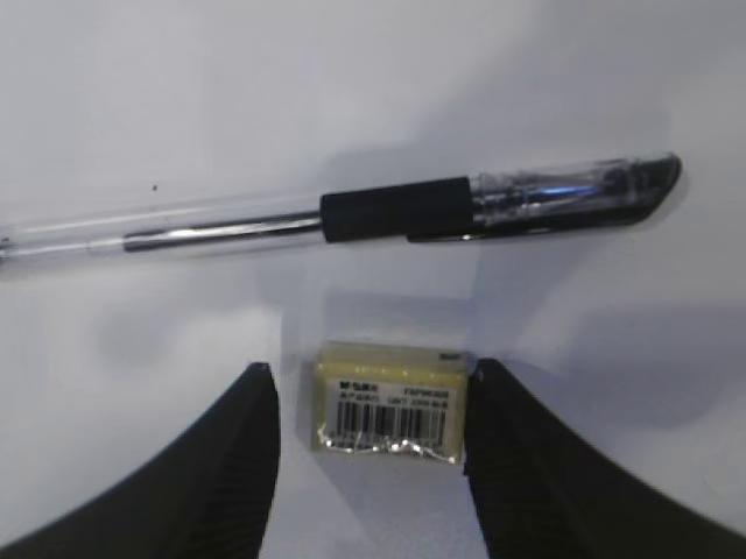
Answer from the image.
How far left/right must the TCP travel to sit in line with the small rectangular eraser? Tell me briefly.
From here, 0.4 centimeters to the right.
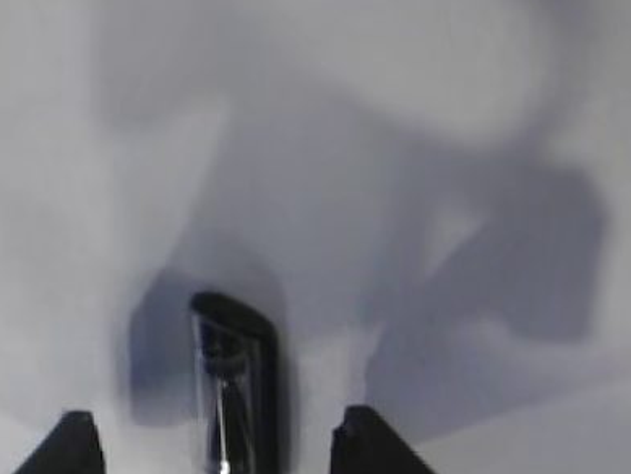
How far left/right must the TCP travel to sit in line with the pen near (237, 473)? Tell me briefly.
From here, 0.4 centimeters to the right.
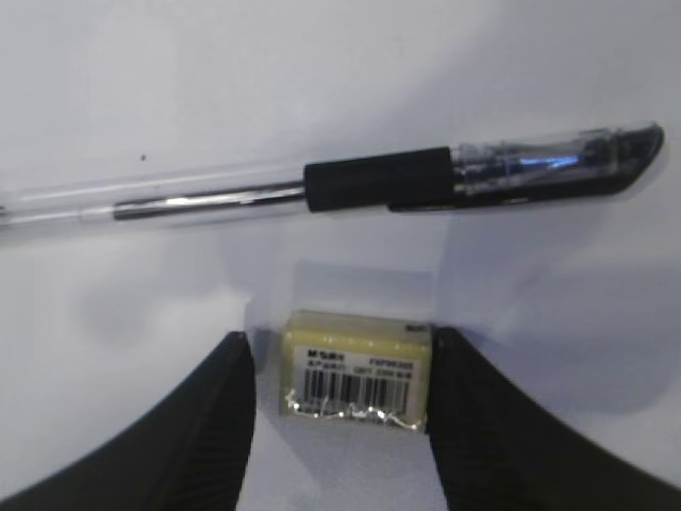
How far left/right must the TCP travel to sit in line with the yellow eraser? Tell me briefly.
From here, 0.4 centimeters to the right.
